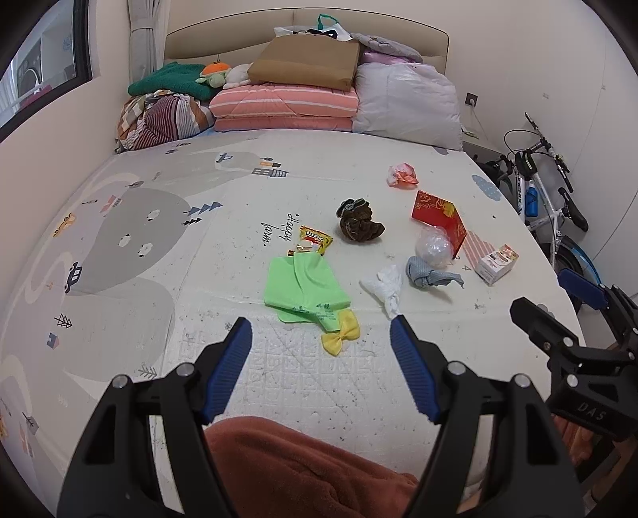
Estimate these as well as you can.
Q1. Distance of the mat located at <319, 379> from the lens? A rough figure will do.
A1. 312 mm

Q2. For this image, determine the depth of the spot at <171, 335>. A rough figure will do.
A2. 314 mm

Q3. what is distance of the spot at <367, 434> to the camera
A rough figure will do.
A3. 266 mm

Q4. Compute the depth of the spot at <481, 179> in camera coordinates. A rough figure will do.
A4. 742 mm

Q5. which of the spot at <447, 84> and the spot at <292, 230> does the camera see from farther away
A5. The spot at <447, 84>

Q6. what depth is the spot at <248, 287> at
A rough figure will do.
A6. 390 mm

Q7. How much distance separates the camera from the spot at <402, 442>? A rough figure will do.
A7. 256 mm

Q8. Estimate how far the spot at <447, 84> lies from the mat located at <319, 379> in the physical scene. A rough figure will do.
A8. 1175 mm

